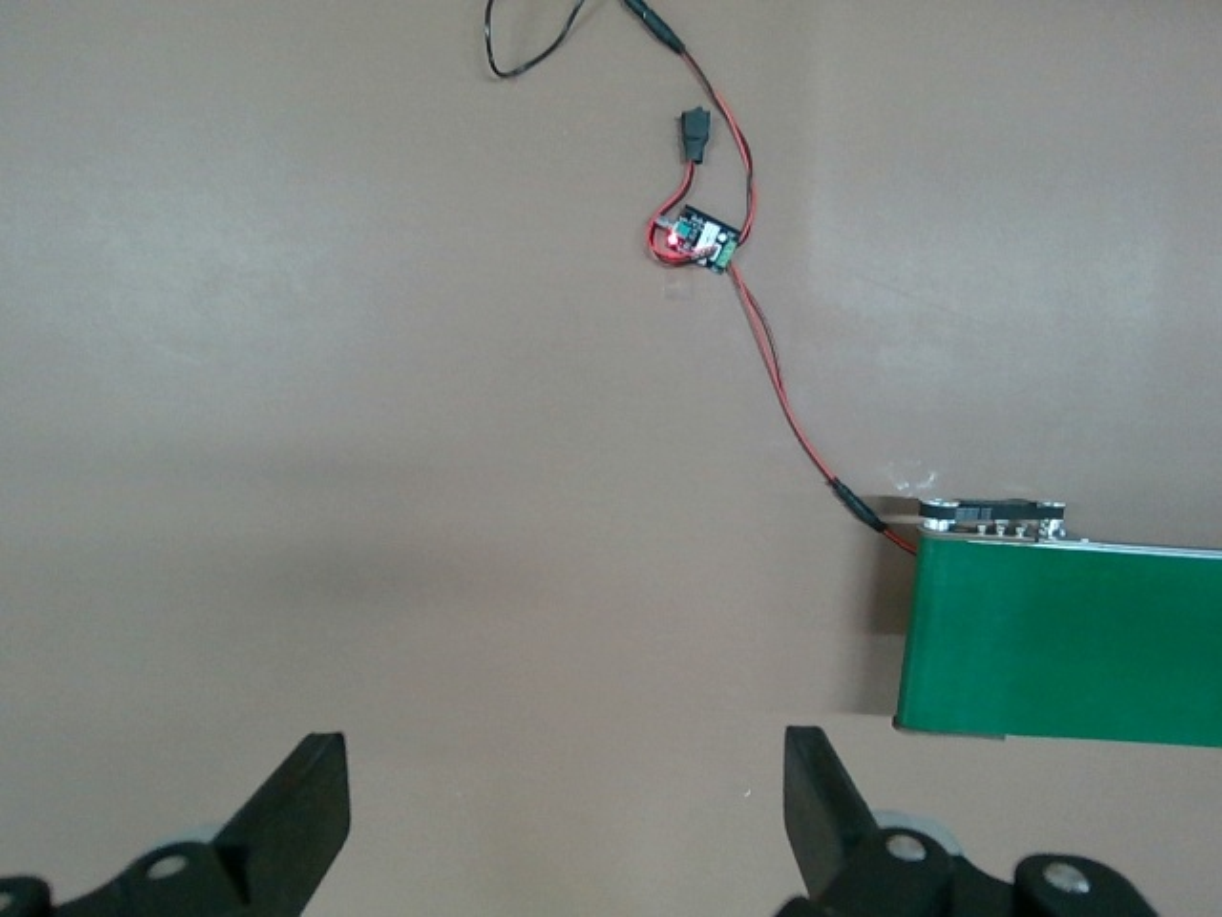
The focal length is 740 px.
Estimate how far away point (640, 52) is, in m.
0.552
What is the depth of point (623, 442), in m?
0.597
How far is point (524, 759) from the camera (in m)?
0.636
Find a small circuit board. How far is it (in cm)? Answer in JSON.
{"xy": [697, 237], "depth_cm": 56.4}
